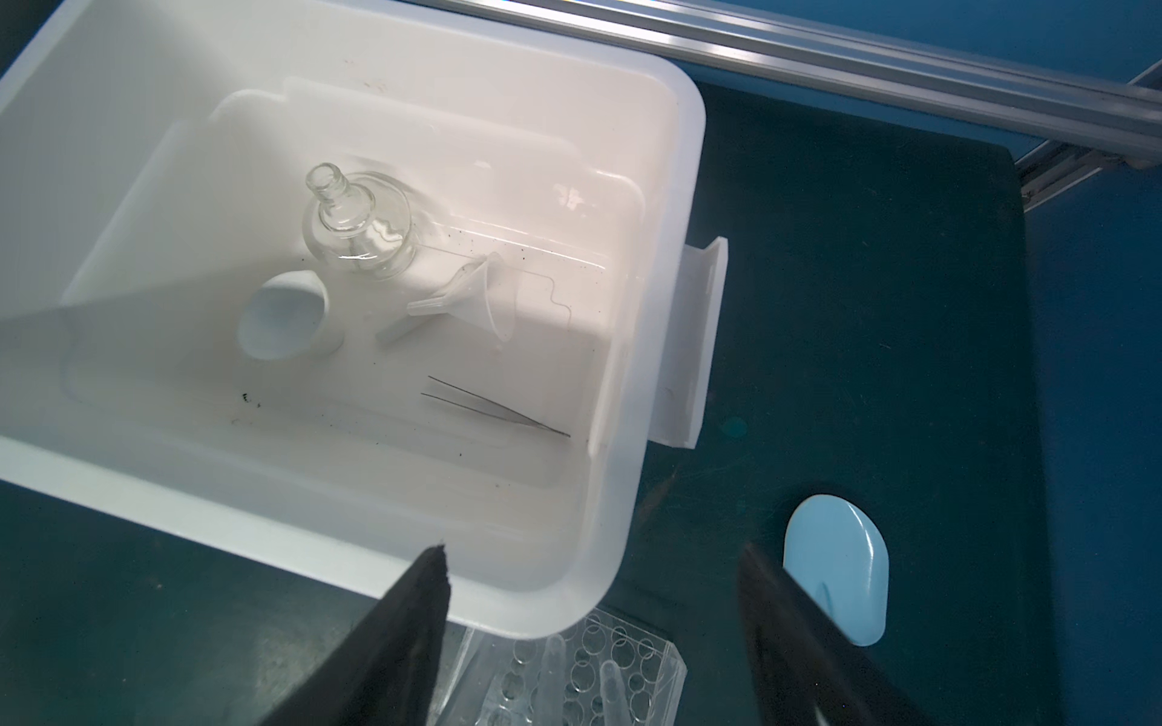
If the small white cup at x=288, y=326 started tipping sideways toward the metal tweezers at x=522, y=419, which side of the small white cup at x=288, y=326, right or left as the camera sees it, would need a brace?
right
From the middle of the image, which direction, right or left, should a sideways sweep go so that it reaches the border having never met the small white cup at x=288, y=326?
right
